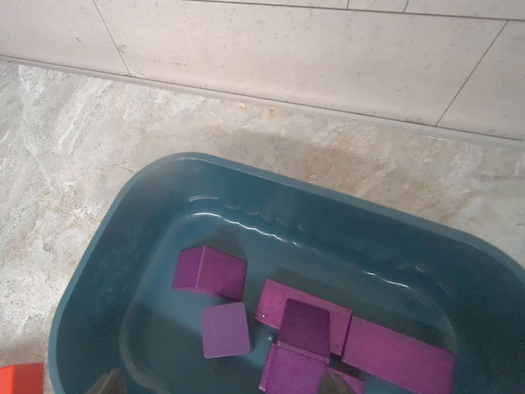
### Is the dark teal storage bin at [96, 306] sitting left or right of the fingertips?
Left.

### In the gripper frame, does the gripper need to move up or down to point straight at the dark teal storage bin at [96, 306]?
Down.

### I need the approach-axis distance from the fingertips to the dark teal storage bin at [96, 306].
96 millimeters.

